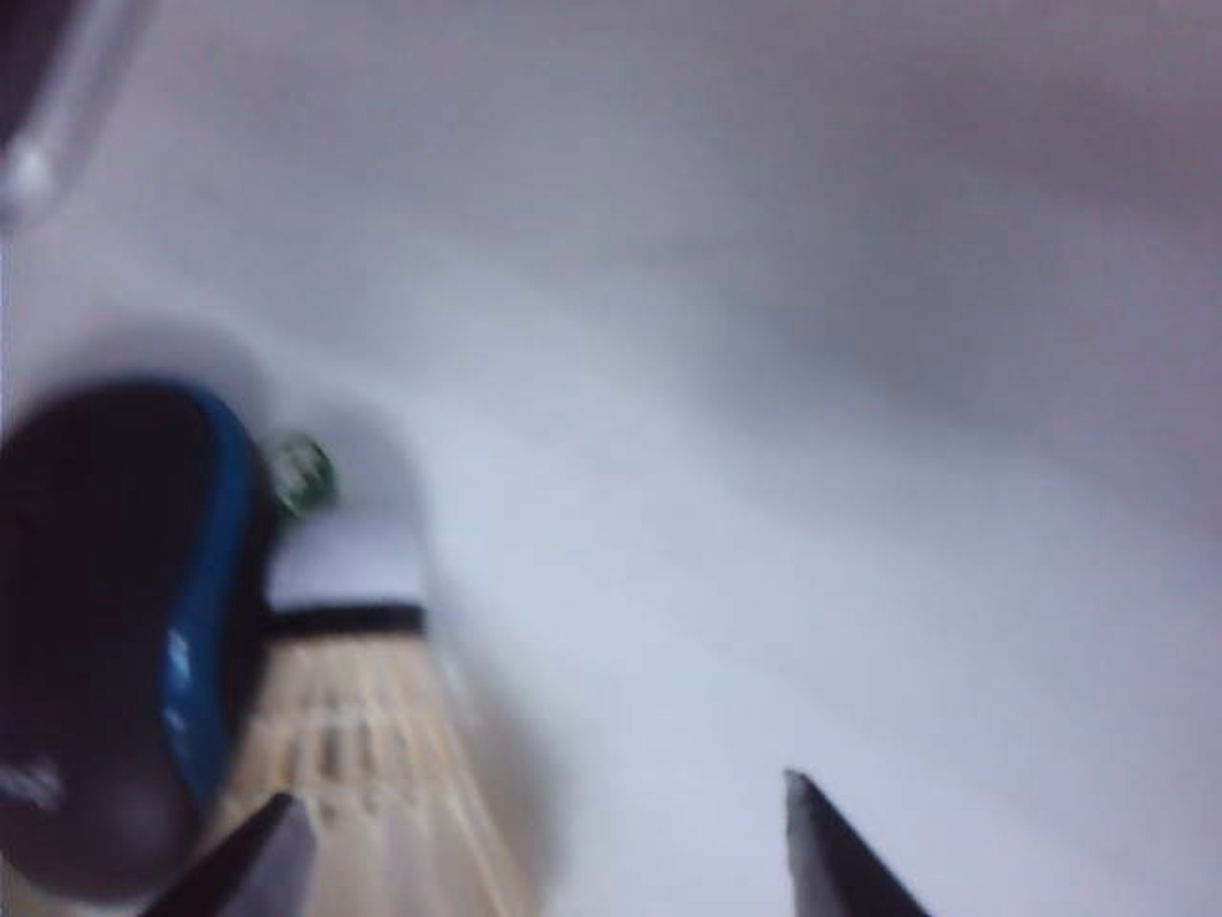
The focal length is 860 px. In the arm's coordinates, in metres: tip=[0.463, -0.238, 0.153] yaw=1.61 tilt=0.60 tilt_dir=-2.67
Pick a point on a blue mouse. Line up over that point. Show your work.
Blue mouse: at (115, 633)
Where the gripper would land: (673, 683)
Offset right in the picture ≈ -0.084 m
Offset up in the picture ≈ 0.010 m
Picture right, in the arm's axes = (cos(yaw), sin(yaw)) = (cos(1.61), sin(1.61)) = (-0.039, 0.999)
Picture up, in the arm's axes = (-sin(yaw), cos(yaw)) = (-0.999, -0.039)
Move = offset right * picture right + offset up * picture up = -0.084 * (-0.039, 0.999) + 0.010 * (-0.999, -0.039) = (-0.007, -0.084) m
Target = tip + move = (0.463, -0.238) + (-0.007, -0.084) = (0.456, -0.322) m
Length of the move = sqrt((-0.007)^2 + (-0.084)^2) = 0.084 m
Lined up to begin with (within 0.02 m)? 0.084 >= 0.02, so no
